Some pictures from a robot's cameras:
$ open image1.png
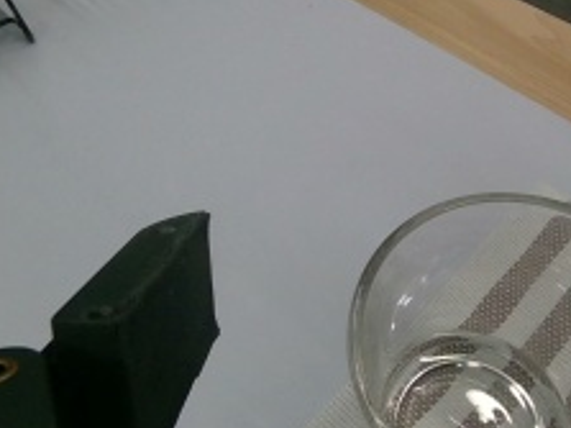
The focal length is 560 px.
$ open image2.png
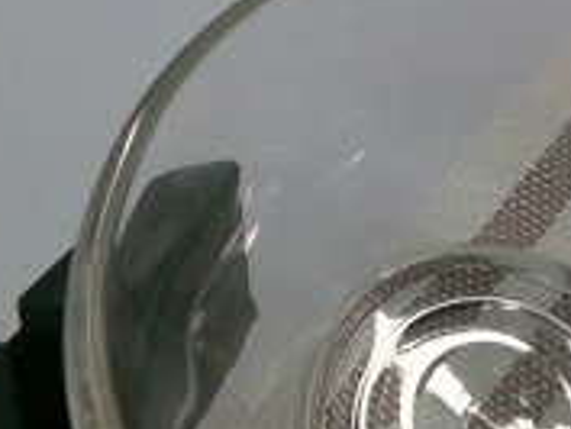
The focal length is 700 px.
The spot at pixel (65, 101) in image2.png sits 19 cm from the camera.
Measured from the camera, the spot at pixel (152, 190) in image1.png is 26 cm away.
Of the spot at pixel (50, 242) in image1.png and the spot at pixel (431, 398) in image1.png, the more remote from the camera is the spot at pixel (50, 242) in image1.png.
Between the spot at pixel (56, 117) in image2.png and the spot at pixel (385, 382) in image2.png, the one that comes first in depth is the spot at pixel (385, 382) in image2.png.
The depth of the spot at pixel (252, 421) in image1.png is 19 cm.
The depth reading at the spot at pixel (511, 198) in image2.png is 14 cm.
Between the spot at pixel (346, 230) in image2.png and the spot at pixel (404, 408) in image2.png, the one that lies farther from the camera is the spot at pixel (346, 230) in image2.png.
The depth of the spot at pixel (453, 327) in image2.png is 12 cm.
